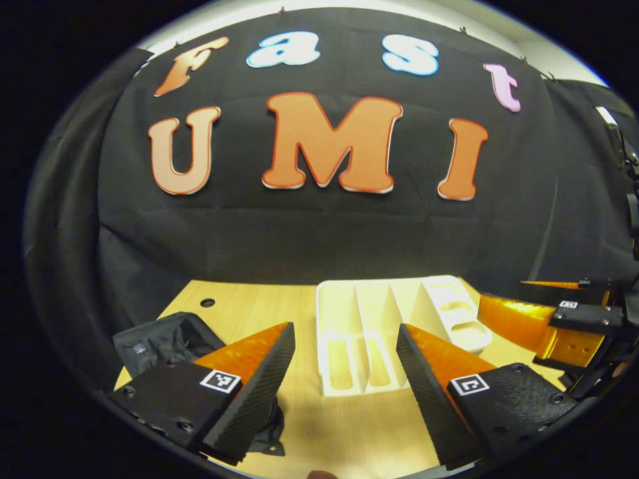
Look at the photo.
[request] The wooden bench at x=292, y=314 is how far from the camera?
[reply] It's about 0.623 meters away.
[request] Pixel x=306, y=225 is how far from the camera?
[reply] It's about 0.667 meters away.
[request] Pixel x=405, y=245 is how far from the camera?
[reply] It's about 0.684 meters away.
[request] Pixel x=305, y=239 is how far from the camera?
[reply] It's about 0.689 meters away.
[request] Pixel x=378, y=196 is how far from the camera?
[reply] It's about 0.617 meters away.
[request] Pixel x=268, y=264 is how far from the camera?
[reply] It's about 0.736 meters away.
